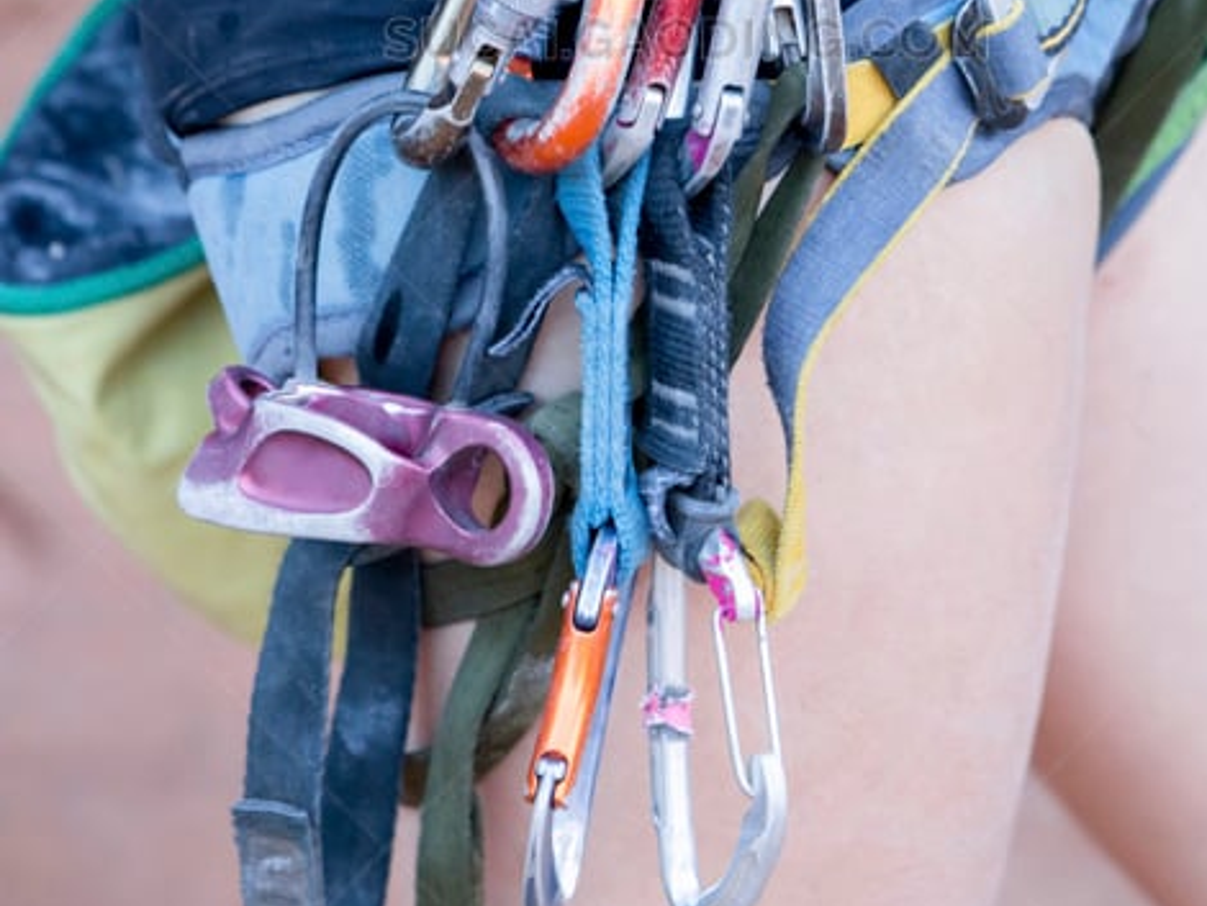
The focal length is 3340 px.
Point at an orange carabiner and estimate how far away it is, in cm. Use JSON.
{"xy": [576, 735], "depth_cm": 79.4}
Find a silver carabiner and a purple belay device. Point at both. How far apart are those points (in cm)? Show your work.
Silver carabiner: at (674, 758), depth ≈ 79.8 cm
Purple belay device: at (368, 470), depth ≈ 79.8 cm
Gap across the image ≈ 10.0 cm
Depth gap = 79.8 - 79.8 = 0.0 cm
Straight-line distance = √(gap across the image² + depth gap²) = √(10.0² + 0.0²) = 10.0 cm
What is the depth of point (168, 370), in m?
1.039
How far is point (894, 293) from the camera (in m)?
0.840
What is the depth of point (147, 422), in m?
1.027
